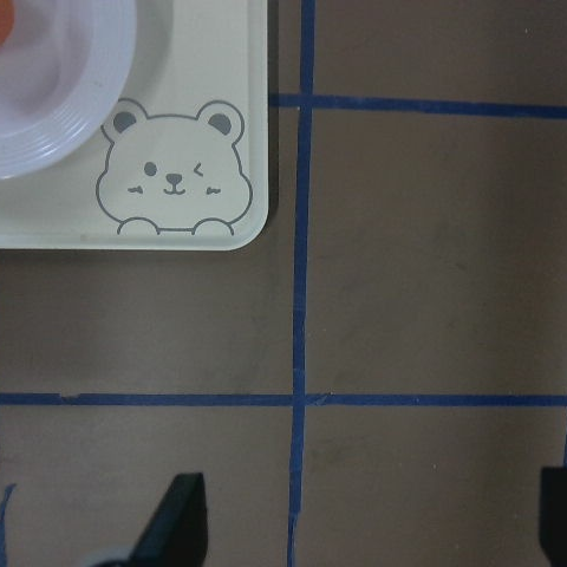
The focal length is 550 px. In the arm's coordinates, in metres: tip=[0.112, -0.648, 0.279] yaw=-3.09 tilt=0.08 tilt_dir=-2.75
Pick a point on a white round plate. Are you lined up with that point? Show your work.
White round plate: pixel (27, 100)
Spot straight below the gripper: (318, 325)
Offset right in the image ≈ -0.209 m
Offset up in the image ≈ 0.175 m
Image right, in the arm's axes = (cos(yaw), sin(yaw)) = (cos(-3.09), sin(-3.09)) = (-0.999, -0.052)
Image up, in the arm's axes = (-sin(yaw), cos(yaw)) = (0.052, -0.999)
Move = offset right × image right + offset up × image up = -0.209 × (-0.999, -0.052) + 0.175 × (0.052, -0.999) = (0.218, -0.164) m
New position = tip + move = (0.112, -0.648) + (0.218, -0.164) = (0.330, -0.812) m
Distance to move = √(0.218² + (-0.164)²) = 0.273 m
Lined up (within 0.02 m)? 0.273 ≥ 0.02, so no
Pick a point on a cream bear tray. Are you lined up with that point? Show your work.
Cream bear tray: pixel (173, 174)
Spot straight below the gripper: (318, 325)
Offset right in the image ≈ -0.109 m
Offset up in the image ≈ 0.122 m
Image right, in the arm's axes = (cos(yaw), sin(yaw)) = (cos(-3.09), sin(-3.09)) = (-0.999, -0.052)
Image up, in the arm's axes = (-sin(yaw), cos(yaw)) = (0.052, -0.999)
Move = offset right × image right + offset up × image up = -0.109 × (-0.999, -0.052) + 0.122 × (0.052, -0.999) = (0.115, -0.116) m
New position = tip + move = (0.112, -0.648) + (0.115, -0.116) = (0.227, -0.764) m
Distance to move = √(0.115² + (-0.116)²) = 0.163 m
Lined up (within 0.02 m)? 0.163 ≥ 0.02, so no
